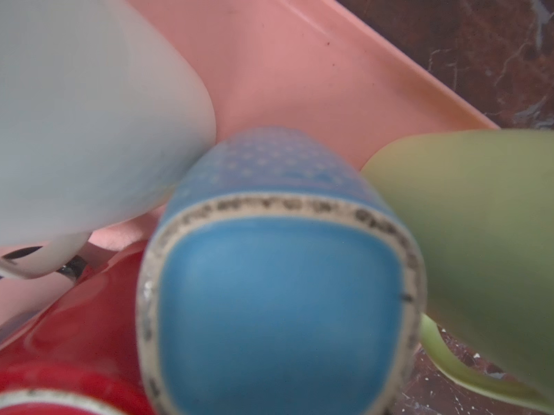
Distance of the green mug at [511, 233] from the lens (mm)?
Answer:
Somewhere near 60 mm.
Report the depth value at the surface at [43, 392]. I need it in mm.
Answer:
The surface at [43, 392] sits about 61 mm away.
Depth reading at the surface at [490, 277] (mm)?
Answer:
63 mm, roughly.
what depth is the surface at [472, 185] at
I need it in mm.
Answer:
74 mm or so.
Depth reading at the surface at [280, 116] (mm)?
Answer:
The camera is 132 mm from the surface at [280, 116].
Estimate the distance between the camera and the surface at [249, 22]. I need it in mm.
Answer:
I'd estimate 122 mm.
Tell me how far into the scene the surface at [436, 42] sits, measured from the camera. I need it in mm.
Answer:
The surface at [436, 42] sits about 132 mm away.
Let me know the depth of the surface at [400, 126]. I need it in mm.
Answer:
That's 137 mm.
